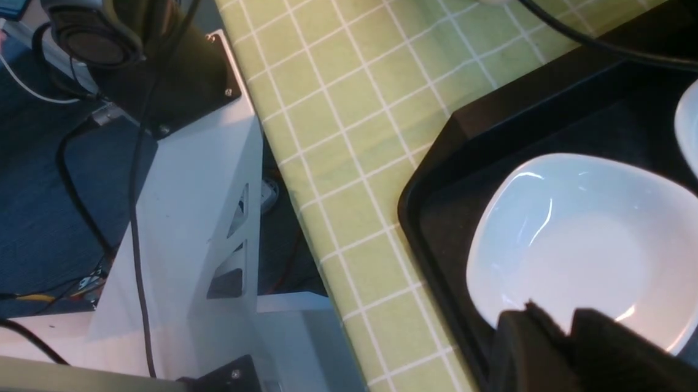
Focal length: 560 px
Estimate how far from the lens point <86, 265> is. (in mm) It's 1426 mm away.
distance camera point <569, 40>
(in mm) Around 405 mm.
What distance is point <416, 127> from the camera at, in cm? Somewhere near 41.9 cm.
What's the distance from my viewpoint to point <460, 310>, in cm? About 35.6 cm from the camera.
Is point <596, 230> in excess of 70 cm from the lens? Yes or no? no
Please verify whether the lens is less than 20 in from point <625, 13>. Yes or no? yes
